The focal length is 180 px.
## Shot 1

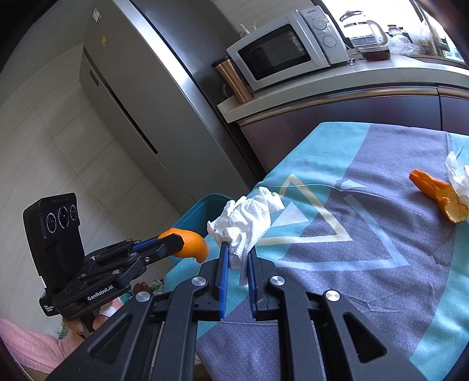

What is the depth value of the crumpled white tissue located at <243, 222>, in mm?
approx. 119 millimetres
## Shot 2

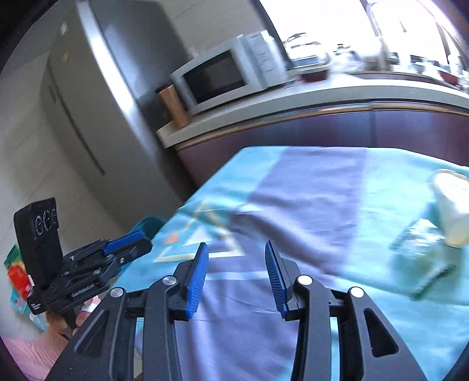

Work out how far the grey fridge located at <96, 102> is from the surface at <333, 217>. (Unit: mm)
approx. 895 millimetres
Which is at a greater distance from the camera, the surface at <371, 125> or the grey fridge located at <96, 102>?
the grey fridge located at <96, 102>
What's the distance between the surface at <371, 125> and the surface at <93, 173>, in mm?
approx. 1439 millimetres
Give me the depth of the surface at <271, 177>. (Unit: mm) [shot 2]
approx. 308 millimetres
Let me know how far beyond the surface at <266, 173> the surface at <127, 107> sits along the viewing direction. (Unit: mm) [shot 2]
approx. 202 millimetres
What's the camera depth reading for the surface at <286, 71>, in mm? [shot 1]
approx. 538 millimetres
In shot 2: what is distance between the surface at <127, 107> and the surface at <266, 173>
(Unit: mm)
approx. 596 millimetres
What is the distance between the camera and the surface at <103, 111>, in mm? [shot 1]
approx. 889 millimetres
